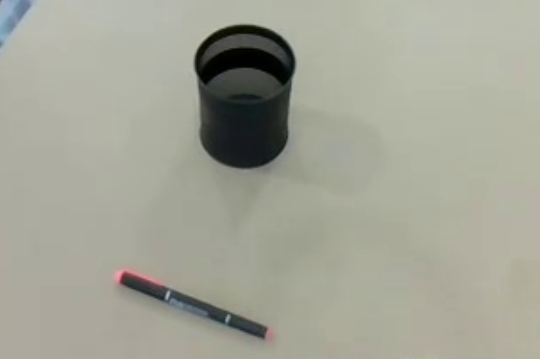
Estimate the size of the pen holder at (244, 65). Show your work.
True span: about 12.4 cm
Edges: (244, 25), (244, 166)
Span in the image = 166 - 25 = 141 px
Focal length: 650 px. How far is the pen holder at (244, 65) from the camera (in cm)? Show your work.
Depth = focal length * true span / span in the image = 650 * 12.4 / 141 = 57.2 cm
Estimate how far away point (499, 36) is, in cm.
65.1
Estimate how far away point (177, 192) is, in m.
0.574
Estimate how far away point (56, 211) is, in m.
0.570
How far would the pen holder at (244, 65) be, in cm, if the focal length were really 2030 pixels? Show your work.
Depth = focal length * true span / span in the image = 2030 * 12.4 / 141 = 178.5 cm
